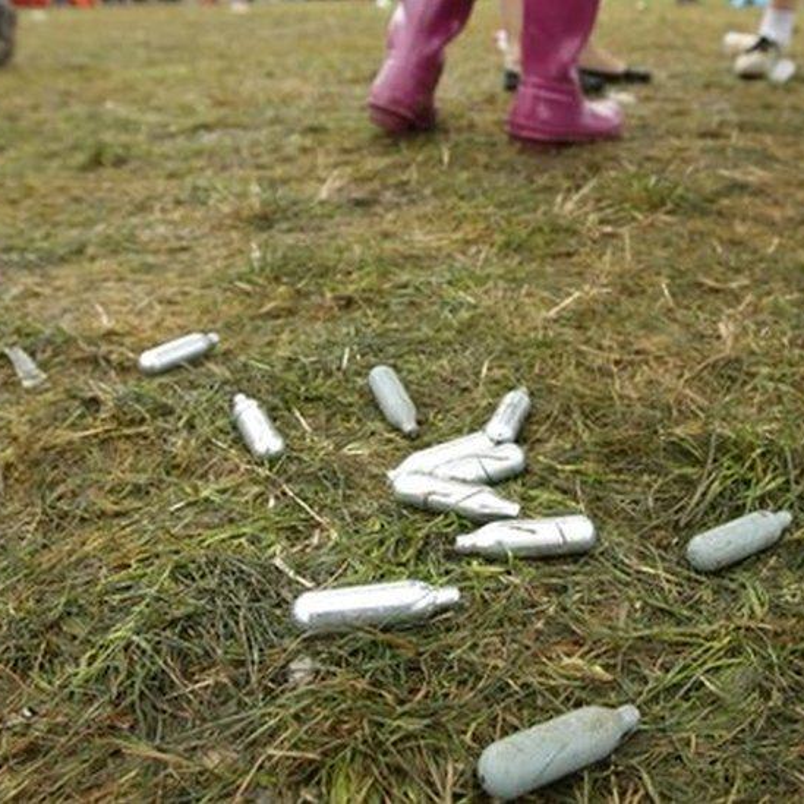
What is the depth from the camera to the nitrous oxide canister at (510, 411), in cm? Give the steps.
Opposite edges: (527, 389), (494, 442)
Physical size across the line of sight: about 3.4 cm
Size in pixels = sqrt((527 - 494)^2 + (442 - 389)^2) = 62 px
Focal length: about 1060 px
Depth = focal length * physical size / size in pixels = 1060 * 3.4 / 62 = 58.1 cm
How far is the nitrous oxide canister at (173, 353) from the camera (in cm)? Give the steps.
Opposite edges: (137, 367), (219, 337)
Physical size across the line of sight: about 5.3 cm
Size in pixels = sqrt((219 - 137)^2 + (367 - 337)^2) = 87 px
Depth = focal length * physical size / size in pixels = 1060 * 5.3 / 87 = 64.6 cm
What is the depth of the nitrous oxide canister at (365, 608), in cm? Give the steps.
Opposite edges: (291, 614), (461, 595)
Physical size across the line of sight: about 7.3 cm
Size in pixels = sqrt((461 - 291)^2 + (614 - 595)^2) = 171 px
Depth = focal length * physical size / size in pixels = 1060 * 7.3 / 171 = 45.3 cm
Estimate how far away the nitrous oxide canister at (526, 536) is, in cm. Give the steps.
Opposite edges: (454, 544), (596, 532)
Physical size across the line of sight: about 6.6 cm
Size in pixels = sqrt((596 - 454)^2 + (544 - 532)^2) = 143 px
Depth = focal length * physical size / size in pixels = 1060 * 6.6 / 143 = 48.9 cm
